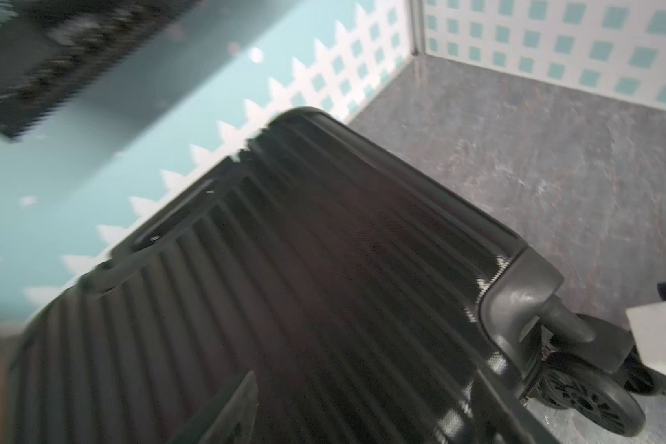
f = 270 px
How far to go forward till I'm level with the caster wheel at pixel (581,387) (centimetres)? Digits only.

4.8

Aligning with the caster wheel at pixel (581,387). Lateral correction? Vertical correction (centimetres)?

right 13.7, then down 6.8

